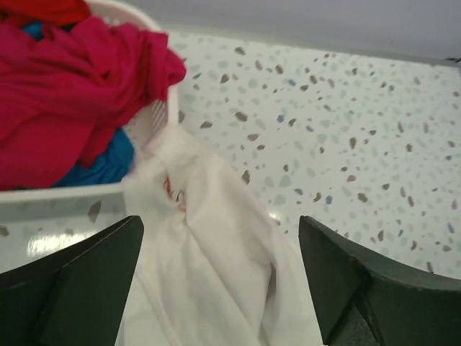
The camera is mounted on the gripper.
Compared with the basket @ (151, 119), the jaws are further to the right in the image.
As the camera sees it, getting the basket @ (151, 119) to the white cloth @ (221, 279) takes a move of 101 millimeters right, 196 millimeters down and 73 millimeters back.
